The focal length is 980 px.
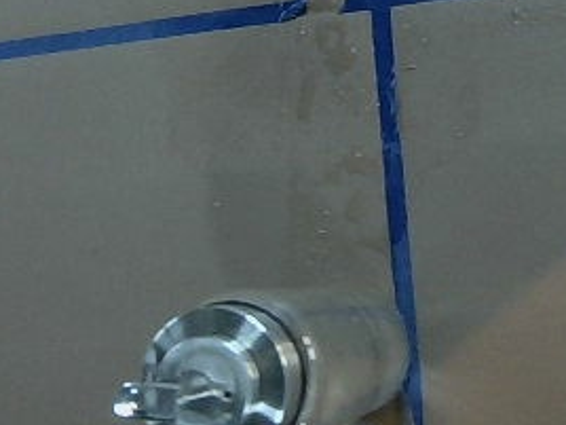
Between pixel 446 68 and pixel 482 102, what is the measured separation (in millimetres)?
25

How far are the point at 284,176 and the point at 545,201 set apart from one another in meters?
0.131

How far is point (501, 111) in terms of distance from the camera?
0.462 meters

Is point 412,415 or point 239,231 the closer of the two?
point 412,415

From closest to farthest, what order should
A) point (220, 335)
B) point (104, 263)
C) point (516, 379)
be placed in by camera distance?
point (220, 335) → point (516, 379) → point (104, 263)

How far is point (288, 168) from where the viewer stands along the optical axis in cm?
49.4

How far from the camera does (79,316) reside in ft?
1.719

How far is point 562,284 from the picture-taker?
0.449 m

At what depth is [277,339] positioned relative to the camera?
32.3 centimetres

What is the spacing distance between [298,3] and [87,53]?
11.8cm

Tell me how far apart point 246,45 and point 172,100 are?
1.89 inches

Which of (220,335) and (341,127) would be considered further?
(341,127)

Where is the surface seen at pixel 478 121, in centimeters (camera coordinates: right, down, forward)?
(9.4, -4.4, 46.5)

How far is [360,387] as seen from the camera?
391mm

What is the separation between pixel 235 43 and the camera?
506 millimetres

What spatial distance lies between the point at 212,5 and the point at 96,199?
11.7cm

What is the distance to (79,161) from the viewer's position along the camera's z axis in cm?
52.9

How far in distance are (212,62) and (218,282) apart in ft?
0.369

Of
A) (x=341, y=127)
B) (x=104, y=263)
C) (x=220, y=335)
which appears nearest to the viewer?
(x=220, y=335)

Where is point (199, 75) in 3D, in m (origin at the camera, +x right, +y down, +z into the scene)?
(-0.043, -0.071, 0.511)

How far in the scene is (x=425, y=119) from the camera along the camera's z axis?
47.3 cm

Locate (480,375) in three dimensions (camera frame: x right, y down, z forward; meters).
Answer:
(0.093, 0.077, 0.459)

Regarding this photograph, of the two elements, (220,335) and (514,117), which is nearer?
(220,335)
